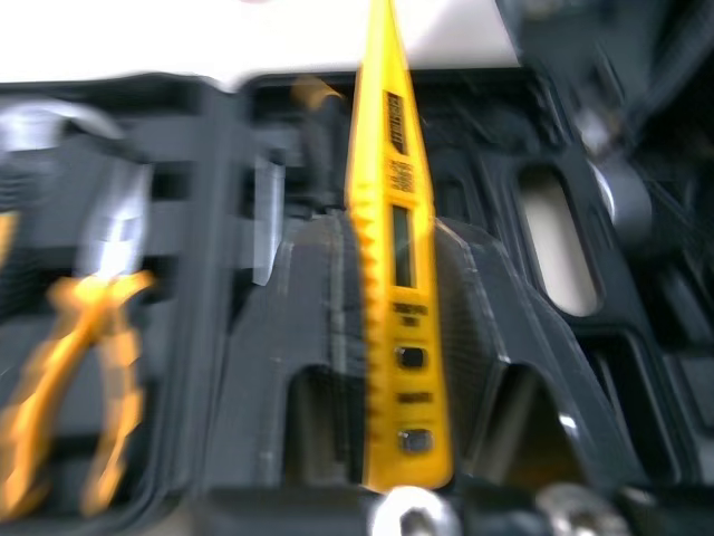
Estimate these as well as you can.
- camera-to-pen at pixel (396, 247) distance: 82 millimeters
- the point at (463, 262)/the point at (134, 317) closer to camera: the point at (463, 262)
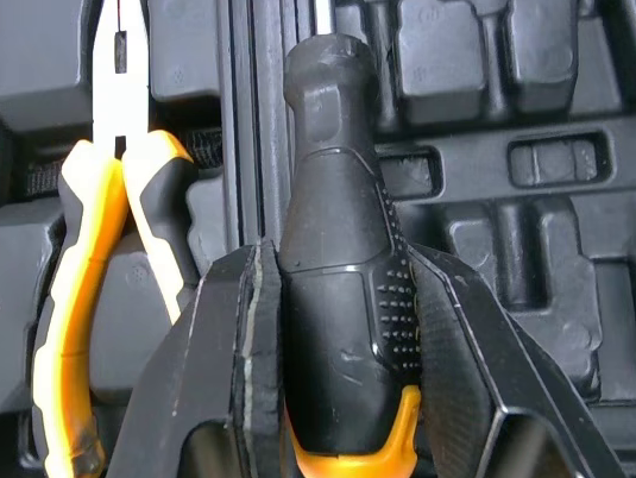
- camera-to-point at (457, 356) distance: 67 millimeters
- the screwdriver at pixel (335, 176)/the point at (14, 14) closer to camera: the screwdriver at pixel (335, 176)
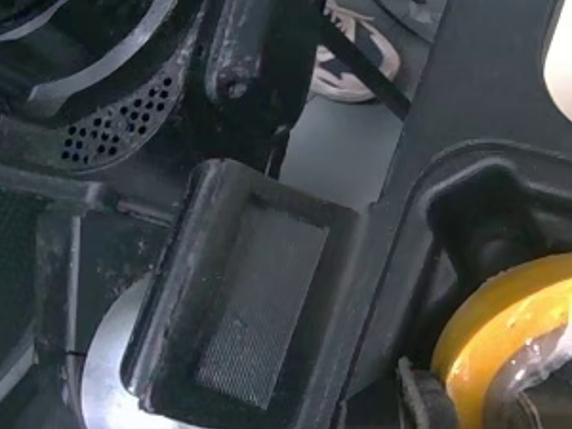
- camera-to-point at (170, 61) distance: 199 millimeters
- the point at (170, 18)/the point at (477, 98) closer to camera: the point at (477, 98)
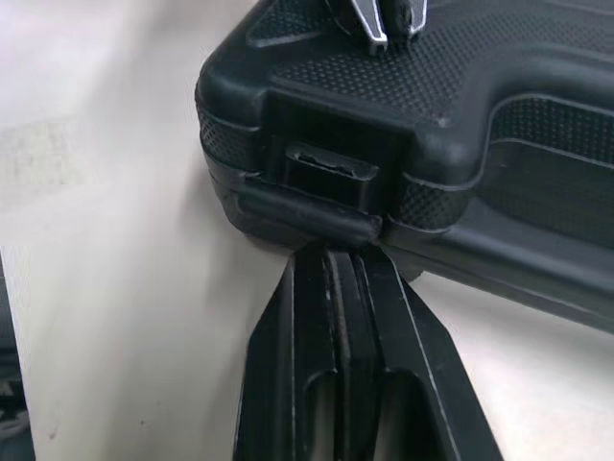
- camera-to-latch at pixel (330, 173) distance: 72 millimeters
